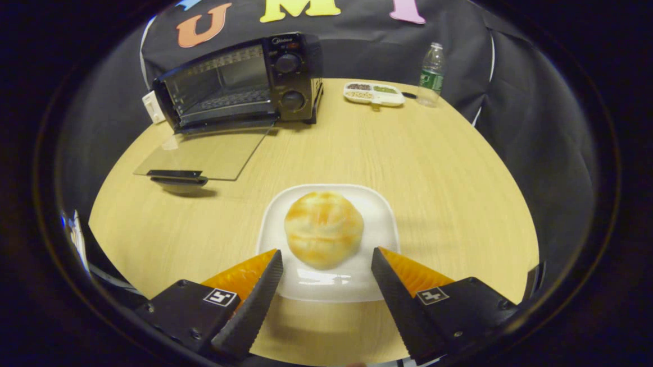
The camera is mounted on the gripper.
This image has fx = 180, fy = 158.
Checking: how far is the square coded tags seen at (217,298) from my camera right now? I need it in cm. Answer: 5.9 centimetres
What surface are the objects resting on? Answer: a light wood-grain table
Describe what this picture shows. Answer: A two-jawed gripper reaches toward a round, flat bread on a white plate, with an open black toaster oven, a divided tray and a bottle further back.
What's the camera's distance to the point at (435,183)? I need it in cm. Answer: 21.5 centimetres
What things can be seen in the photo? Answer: toaster oven, bread on a plate, divided tray, bottle, gripper jaws, colorful letters
